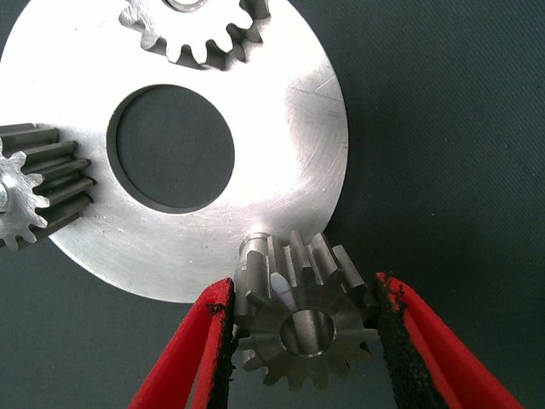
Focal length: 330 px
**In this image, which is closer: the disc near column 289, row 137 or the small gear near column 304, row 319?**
The small gear.

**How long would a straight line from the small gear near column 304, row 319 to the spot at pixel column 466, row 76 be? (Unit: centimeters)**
10.9 cm.

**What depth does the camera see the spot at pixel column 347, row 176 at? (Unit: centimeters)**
13.5 cm.

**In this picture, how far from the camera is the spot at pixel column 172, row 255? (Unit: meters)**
0.140 m.

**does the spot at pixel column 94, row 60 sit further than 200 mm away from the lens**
No.

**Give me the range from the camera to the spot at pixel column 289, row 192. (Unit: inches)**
5.2 in.

